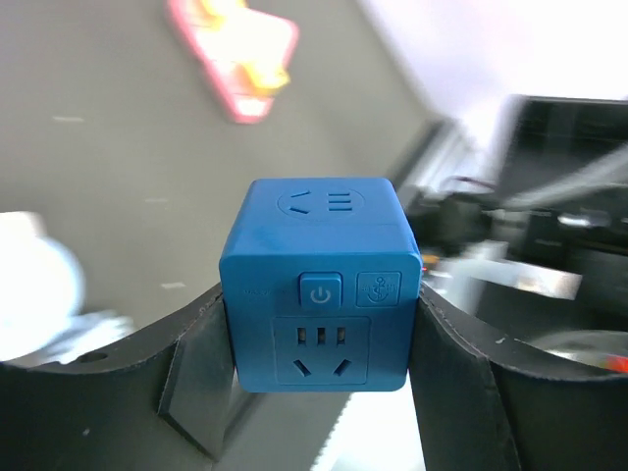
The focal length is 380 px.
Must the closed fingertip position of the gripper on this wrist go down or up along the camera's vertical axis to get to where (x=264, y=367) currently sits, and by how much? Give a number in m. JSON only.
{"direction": "down", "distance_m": 0.024}

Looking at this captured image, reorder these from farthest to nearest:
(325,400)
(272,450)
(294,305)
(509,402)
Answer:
(325,400) > (272,450) > (294,305) > (509,402)

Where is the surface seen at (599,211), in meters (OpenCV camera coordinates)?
(0.163, -0.014, 0.221)

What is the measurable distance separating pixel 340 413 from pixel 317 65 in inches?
19.04

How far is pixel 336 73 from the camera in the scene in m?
0.580

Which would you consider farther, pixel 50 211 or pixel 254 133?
pixel 254 133

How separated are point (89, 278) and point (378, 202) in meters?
0.322

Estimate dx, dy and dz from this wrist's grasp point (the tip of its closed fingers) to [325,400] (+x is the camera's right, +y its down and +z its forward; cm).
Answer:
(0.7, 18.6, 32.7)

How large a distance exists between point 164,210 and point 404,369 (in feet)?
1.123

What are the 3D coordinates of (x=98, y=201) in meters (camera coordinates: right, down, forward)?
(-0.212, -0.033, 0.365)

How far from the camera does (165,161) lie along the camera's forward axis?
40.8 centimetres

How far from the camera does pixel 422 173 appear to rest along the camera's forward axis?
0.669 meters

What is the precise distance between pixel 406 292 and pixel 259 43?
417mm

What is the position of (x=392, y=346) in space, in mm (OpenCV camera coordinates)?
(23, 35, 121)

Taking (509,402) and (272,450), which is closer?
(509,402)

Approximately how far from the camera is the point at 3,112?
331 mm

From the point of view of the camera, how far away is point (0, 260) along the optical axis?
292 mm

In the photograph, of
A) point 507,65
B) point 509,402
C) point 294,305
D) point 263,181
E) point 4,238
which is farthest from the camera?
point 507,65

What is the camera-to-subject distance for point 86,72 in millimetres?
375

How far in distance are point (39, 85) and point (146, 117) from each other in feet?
0.306

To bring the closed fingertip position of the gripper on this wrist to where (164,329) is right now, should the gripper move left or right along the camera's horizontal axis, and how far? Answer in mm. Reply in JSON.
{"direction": "left", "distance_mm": 38}

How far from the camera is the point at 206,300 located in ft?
0.377

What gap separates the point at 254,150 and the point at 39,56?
0.227 m

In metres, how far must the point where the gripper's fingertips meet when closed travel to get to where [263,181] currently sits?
0.048

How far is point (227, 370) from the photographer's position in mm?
121

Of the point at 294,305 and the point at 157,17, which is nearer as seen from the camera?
the point at 294,305

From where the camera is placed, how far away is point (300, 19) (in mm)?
555
